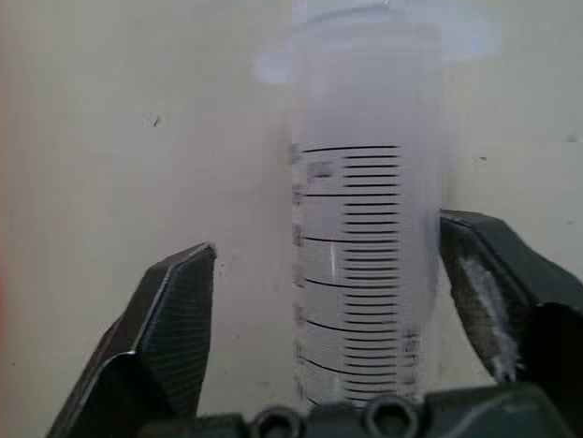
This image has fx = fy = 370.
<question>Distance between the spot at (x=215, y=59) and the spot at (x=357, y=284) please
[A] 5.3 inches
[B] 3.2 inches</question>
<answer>B</answer>
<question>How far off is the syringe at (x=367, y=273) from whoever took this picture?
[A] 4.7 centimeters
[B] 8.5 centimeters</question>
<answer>B</answer>
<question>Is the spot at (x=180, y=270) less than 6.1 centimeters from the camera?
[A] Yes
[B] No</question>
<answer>B</answer>
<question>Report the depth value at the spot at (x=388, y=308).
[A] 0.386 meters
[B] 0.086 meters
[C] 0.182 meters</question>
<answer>B</answer>
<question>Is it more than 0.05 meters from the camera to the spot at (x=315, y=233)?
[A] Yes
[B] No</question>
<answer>A</answer>
